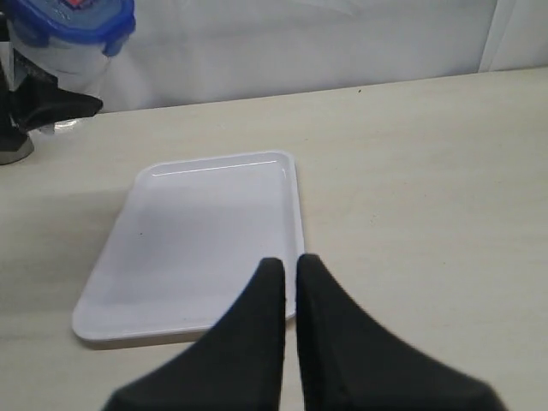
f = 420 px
Question: I need to know: is the point at (185, 45) over 150 cm from the camera? (Y/N)
Answer: N.

Question: Identify the one closer to the camera: the point at (161, 266) or the point at (375, 340). Answer in a sentence.
Answer: The point at (375, 340) is nearer the lens.

Question: Which of the point at (253, 366) and the point at (67, 217) is at the front, depth-wise? Tell me briefly.
Answer: The point at (253, 366).

Question: How far is the point at (375, 340) located from the point at (410, 35)? Tell me briefly.
Answer: About 69.5 cm, straight-line.

